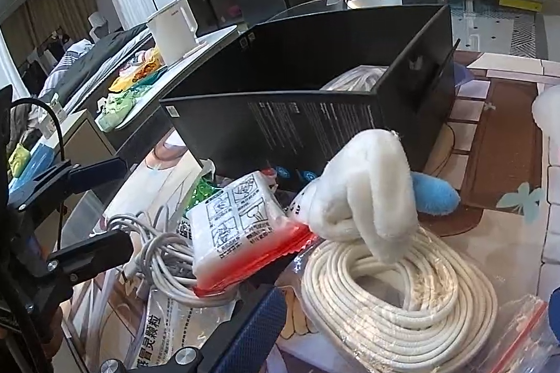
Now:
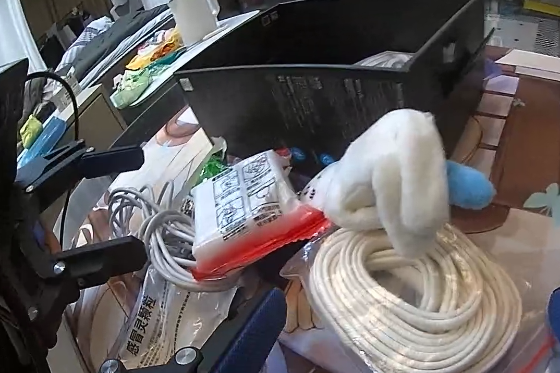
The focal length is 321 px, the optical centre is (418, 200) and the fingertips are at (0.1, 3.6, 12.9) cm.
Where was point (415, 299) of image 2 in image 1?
[398, 299]
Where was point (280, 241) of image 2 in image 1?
[272, 255]
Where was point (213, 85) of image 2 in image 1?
[198, 111]
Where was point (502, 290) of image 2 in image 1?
[477, 286]
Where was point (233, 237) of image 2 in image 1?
[229, 255]
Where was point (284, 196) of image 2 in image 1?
[273, 214]
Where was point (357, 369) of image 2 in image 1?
[349, 367]
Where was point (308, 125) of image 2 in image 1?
[290, 145]
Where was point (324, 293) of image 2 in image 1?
[315, 300]
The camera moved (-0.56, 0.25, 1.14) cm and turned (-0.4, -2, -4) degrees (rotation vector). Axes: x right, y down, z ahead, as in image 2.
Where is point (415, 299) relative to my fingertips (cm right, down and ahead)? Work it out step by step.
Match in image 1: (398, 299)
Lens distortion: too large to triangulate
Depth by eye ≈ 11.9 cm
Right of the camera = (x - centre x) × depth / focal length = (415 - 418) × 11.9 / 321 = -0.1 cm
Down from the camera = (y - centre y) × depth / focal length = (299 - 200) × 11.9 / 321 = 3.7 cm
Offset = (right, down, depth) - fingertips = (-0.1, 3.7, 11.9) - (0.1, 3.6, 12.9) = (-0.2, 0.1, -1.0) cm
If I closed now, would that point be between the fingertips? yes
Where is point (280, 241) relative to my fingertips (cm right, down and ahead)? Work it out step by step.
Match in image 1: (272, 255)
Lens distortion: too large to triangulate
Depth by eye ≈ 11.8 cm
Right of the camera ≈ -5.4 cm
Down from the camera ≈ 1.6 cm
Offset = (right, down, depth) - fingertips = (-5.4, 1.6, 11.8) - (0.1, 3.6, 12.9) = (-5.5, -2.0, -1.1) cm
If I closed now, would that point be between the fingertips? no
